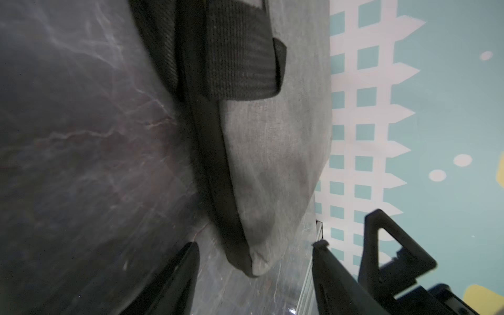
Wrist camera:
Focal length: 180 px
am I lined up on the black woven handle strap at pixel (245, 56) to within 0.037 m
1: No
2: Yes
1: No

How far forward of the tool tip is the black woven handle strap at pixel (245, 56), along the tool axis?
1: 0.02 m
2: 0.03 m
3: 0.01 m
2: 0.03 m

